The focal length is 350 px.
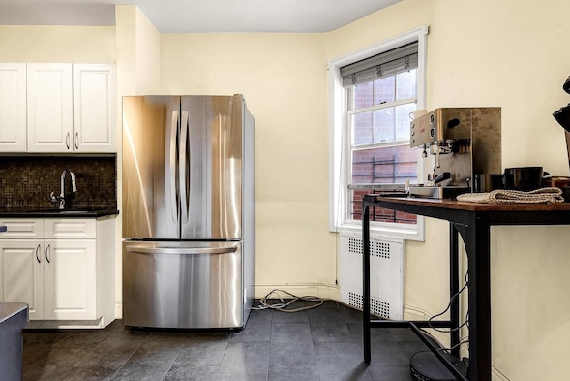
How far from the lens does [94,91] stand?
289 cm

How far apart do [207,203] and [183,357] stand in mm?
1025

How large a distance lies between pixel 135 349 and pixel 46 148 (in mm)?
1799

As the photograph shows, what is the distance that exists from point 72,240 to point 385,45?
2893 millimetres

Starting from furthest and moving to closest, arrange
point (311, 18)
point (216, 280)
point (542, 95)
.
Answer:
point (311, 18)
point (216, 280)
point (542, 95)

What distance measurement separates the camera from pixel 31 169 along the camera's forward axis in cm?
318

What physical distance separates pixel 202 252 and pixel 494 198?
1930 mm

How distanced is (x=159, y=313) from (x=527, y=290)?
2.27 m

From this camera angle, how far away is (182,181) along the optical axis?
8.31 feet

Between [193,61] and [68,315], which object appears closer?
[68,315]

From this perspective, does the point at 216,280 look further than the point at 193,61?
No

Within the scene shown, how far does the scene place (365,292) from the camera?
7.05 ft

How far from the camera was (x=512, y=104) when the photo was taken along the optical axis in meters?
1.73

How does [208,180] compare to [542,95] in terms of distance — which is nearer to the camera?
[542,95]

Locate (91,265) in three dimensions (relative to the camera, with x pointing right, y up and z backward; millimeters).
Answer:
(-1445, -557, -2615)

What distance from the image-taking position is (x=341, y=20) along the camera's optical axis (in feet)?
10.4

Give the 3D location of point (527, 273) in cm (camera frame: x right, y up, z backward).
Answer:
(109, -37, -162)

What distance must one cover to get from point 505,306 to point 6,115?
12.3ft

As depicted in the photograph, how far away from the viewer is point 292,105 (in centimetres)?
341

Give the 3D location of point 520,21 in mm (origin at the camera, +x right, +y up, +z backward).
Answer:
(1089, 780, -1671)

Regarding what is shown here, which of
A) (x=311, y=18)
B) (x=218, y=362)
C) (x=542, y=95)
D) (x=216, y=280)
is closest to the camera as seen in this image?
(x=542, y=95)

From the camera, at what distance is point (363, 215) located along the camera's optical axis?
2148 millimetres

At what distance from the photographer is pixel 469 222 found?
108cm
